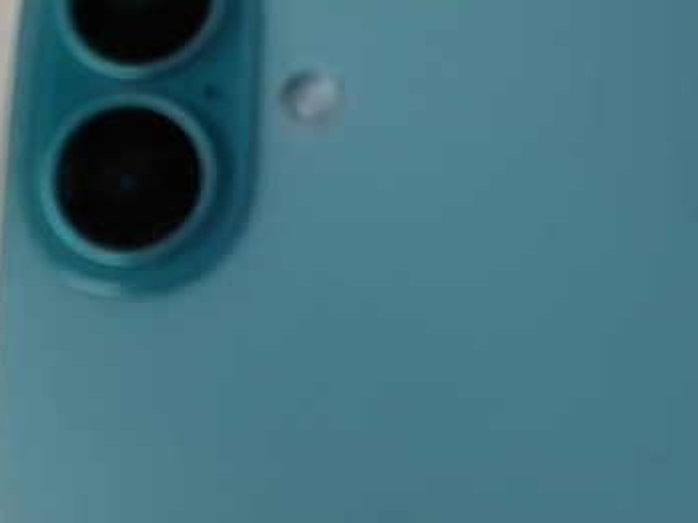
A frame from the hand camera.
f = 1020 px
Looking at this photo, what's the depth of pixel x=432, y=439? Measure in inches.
3.7 in
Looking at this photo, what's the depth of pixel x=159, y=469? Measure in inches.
3.7 in
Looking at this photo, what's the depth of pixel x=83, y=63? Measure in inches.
4.0 in
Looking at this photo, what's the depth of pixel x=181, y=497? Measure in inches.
3.6 in
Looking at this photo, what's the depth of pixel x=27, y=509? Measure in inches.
3.6 in
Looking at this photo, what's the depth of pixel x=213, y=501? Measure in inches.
3.6 in
